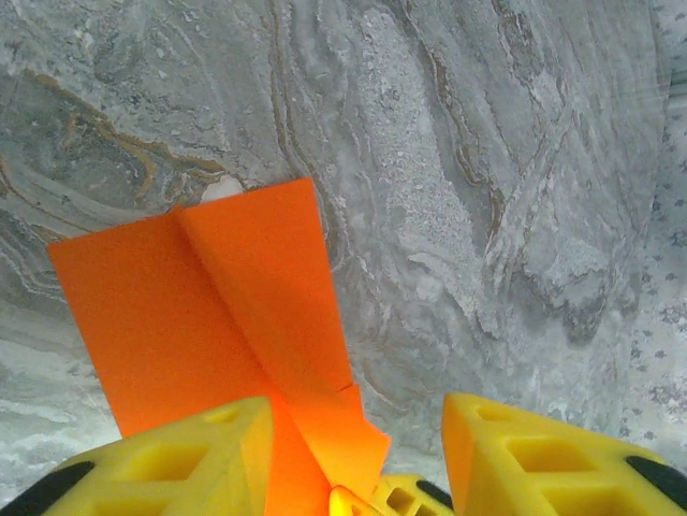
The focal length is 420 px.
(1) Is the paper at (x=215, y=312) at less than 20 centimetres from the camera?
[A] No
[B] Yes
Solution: B
